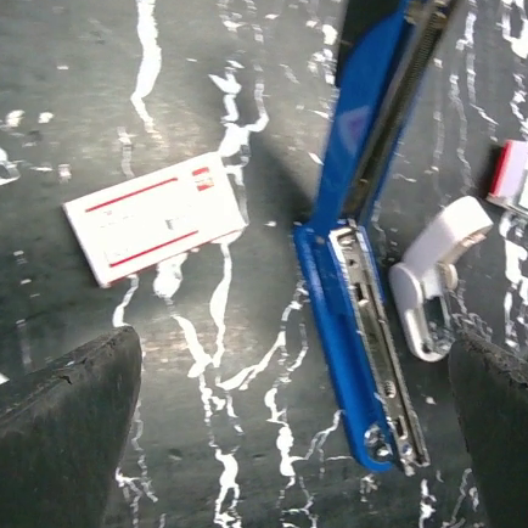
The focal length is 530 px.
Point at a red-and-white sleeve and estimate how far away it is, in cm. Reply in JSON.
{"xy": [155, 215], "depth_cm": 22.9}
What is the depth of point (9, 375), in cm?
22.7
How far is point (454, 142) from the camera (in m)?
0.308
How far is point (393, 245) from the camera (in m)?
0.300
